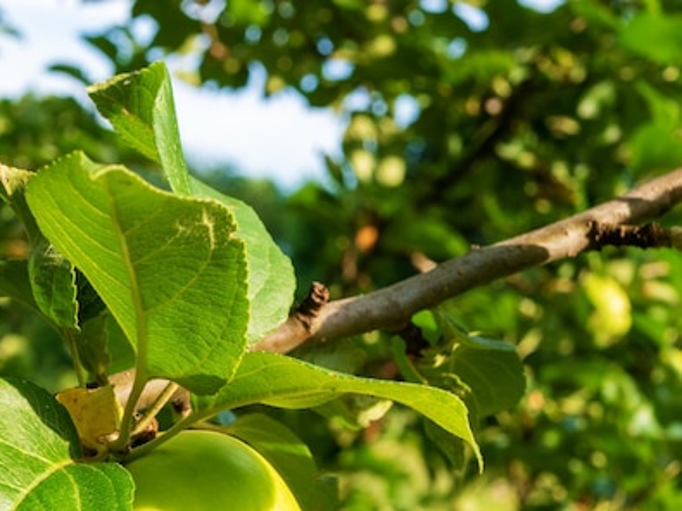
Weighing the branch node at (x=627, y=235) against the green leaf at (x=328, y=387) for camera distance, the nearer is the green leaf.
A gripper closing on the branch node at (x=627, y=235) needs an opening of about 0.6 centimetres.
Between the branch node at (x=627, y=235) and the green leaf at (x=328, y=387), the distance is 13.4 centimetres.
